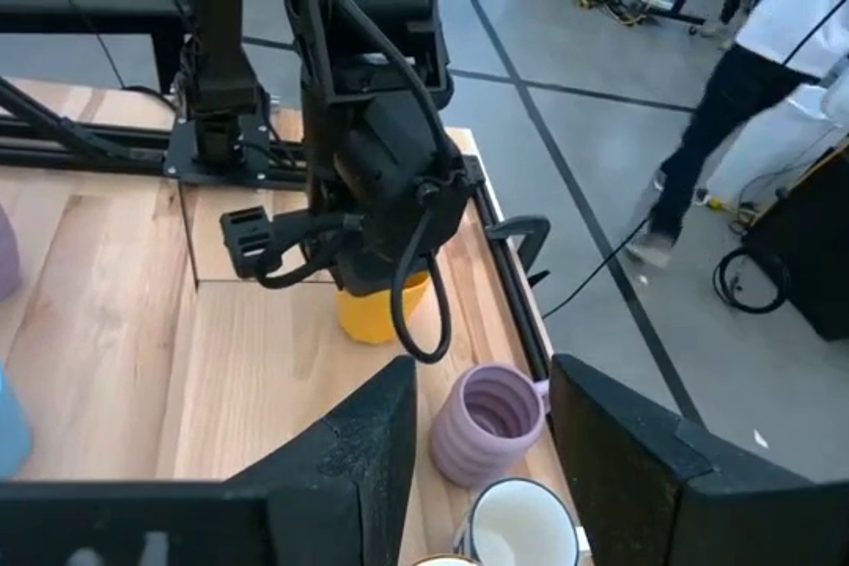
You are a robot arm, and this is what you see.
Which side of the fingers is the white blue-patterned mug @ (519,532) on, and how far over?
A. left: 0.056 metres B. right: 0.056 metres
B

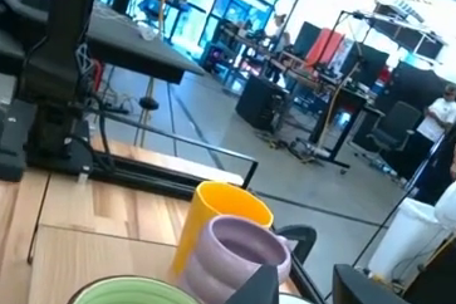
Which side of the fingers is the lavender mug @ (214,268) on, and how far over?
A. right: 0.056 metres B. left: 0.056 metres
B

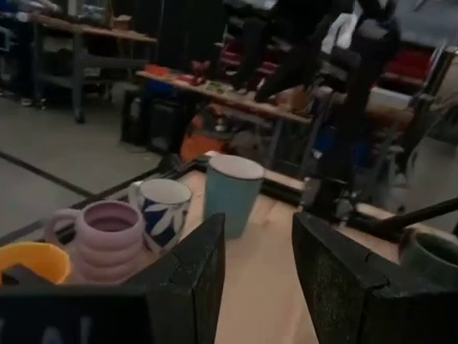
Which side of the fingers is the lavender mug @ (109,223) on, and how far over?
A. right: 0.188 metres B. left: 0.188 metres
B

